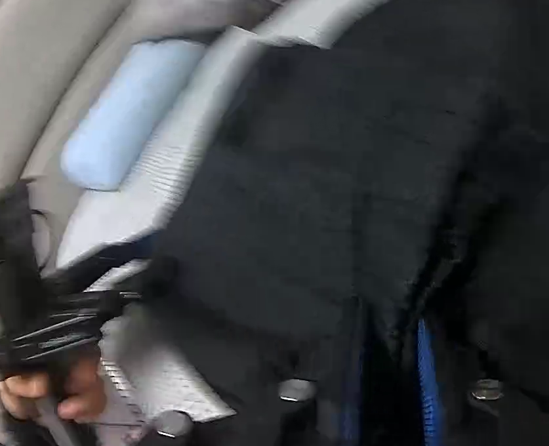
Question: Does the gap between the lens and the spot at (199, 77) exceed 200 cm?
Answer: No.

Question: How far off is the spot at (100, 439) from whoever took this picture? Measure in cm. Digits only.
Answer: 30.0

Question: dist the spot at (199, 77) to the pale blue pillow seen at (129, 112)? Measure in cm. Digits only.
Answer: 17.1

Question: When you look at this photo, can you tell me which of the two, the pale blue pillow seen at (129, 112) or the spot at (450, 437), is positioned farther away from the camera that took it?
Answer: pale blue pillow seen at (129, 112)

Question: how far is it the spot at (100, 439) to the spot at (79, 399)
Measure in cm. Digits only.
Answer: 5.8

